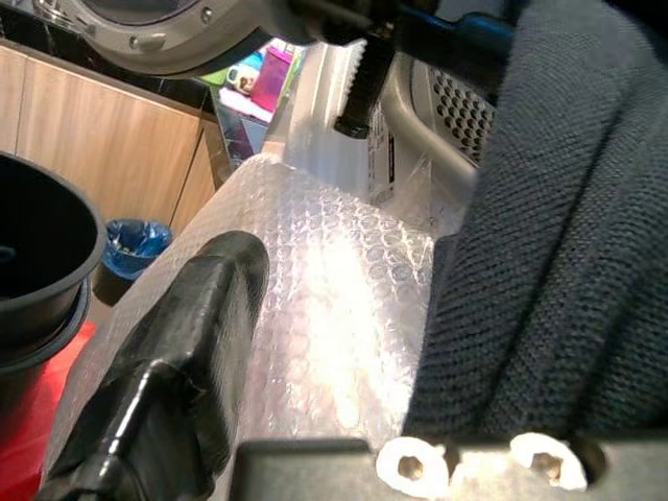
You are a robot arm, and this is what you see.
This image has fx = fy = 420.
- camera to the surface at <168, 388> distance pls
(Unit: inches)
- 2.3 in
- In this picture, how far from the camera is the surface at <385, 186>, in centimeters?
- 20.4 cm
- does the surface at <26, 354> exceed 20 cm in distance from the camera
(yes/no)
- yes
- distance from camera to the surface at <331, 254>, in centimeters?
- 18.6 cm
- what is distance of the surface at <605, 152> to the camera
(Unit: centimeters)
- 6.4 cm
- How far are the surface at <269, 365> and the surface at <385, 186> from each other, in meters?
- 0.099 m
